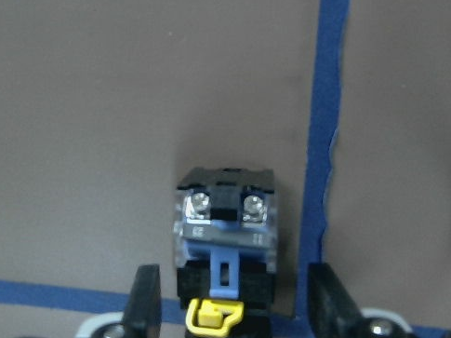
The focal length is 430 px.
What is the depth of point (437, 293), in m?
0.151
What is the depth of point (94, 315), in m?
0.171
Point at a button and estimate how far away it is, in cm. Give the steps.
Pixel: (227, 233)
Edge pixels: (174, 260), (277, 260)
Span in the image = 277 - 174 = 103 px
Physical span ≈ 3.1 cm
Distance = focal length * physical span / span in the image = 430 * 3.1 / 103 = 12.9 cm
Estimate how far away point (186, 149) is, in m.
0.159
